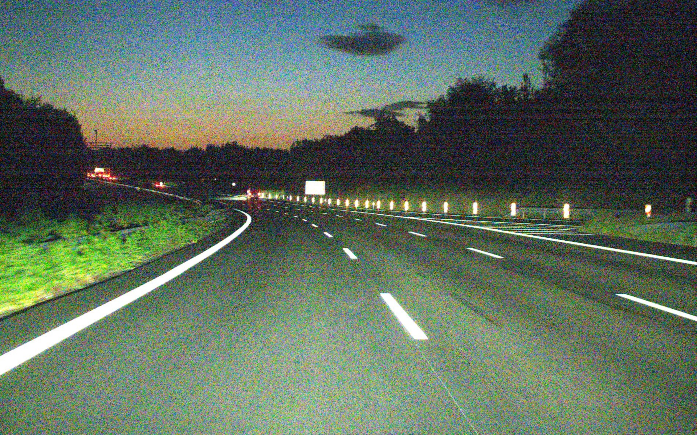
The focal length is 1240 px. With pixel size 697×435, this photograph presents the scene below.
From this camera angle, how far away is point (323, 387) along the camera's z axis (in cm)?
1005

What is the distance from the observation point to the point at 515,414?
8.81 metres

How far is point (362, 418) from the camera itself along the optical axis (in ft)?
28.1

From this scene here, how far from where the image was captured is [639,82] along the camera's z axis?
75606 millimetres

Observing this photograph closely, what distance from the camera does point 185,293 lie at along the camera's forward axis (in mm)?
19521

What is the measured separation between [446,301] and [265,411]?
9710mm

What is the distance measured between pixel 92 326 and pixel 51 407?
5540 mm

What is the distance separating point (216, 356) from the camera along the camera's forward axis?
1191 centimetres

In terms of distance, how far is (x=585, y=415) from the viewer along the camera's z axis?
29.1 ft

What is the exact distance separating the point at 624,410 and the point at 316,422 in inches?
91.0

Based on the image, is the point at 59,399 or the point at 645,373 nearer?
the point at 59,399

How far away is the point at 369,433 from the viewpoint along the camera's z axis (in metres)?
8.05

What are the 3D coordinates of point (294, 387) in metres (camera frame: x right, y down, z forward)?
(-0.42, 1.39, 9.95)

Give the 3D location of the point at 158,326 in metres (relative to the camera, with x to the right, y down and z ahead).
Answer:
(-2.22, 1.33, 14.71)

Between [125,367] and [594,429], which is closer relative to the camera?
[594,429]

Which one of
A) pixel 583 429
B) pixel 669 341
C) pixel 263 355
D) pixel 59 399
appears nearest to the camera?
pixel 583 429

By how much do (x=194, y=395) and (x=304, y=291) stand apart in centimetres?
1027

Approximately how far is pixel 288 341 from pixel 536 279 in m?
10.7

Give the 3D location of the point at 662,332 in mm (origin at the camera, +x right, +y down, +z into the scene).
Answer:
(3640, 1368, 14298)

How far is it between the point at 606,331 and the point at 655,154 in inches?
2168

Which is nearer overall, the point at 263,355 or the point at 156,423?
the point at 156,423

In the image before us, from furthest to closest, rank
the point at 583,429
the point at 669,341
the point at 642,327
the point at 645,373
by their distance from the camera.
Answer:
the point at 642,327 → the point at 669,341 → the point at 645,373 → the point at 583,429

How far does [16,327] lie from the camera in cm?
1436
